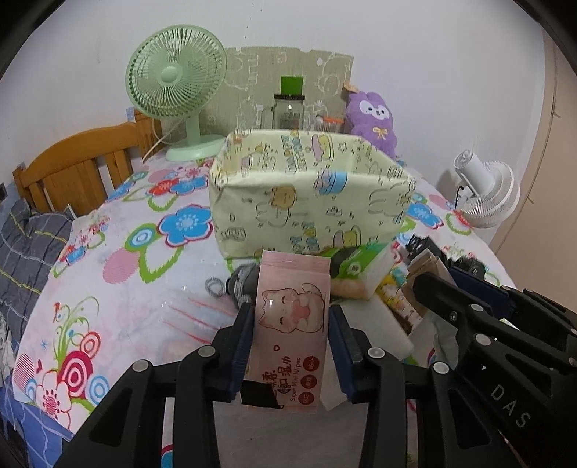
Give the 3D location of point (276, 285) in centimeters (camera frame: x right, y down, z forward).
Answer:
(-0.6, 2.8, 11.9)

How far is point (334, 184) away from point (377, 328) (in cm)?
12.1

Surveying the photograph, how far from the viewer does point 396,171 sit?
0.224 meters

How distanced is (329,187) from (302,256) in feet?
0.275

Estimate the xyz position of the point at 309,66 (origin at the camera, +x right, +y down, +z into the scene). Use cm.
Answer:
(5.9, -47.5, 50.8)

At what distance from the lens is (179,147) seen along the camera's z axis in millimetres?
495

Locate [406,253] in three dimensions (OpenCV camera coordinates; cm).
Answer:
(14.9, 2.3, 25.7)

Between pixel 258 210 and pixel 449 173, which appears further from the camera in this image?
pixel 449 173

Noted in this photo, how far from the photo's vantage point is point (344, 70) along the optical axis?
514 mm

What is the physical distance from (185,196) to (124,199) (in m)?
0.137

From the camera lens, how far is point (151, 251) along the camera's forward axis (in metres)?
0.238

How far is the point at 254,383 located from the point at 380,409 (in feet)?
0.245

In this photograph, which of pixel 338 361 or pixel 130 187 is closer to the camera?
pixel 338 361

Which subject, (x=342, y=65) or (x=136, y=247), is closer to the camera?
(x=136, y=247)

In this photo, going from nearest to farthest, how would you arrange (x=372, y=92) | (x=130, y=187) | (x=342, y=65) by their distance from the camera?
1. (x=130, y=187)
2. (x=342, y=65)
3. (x=372, y=92)

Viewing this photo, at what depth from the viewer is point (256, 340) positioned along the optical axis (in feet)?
0.350

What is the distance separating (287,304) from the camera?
0.377 ft

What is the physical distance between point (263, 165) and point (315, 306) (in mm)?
252

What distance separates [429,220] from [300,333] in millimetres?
326

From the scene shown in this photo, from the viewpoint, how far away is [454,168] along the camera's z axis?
71.7 centimetres

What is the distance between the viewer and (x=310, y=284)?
121mm

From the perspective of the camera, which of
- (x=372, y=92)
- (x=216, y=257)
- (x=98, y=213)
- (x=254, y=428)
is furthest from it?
(x=372, y=92)

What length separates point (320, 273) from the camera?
0.409 feet
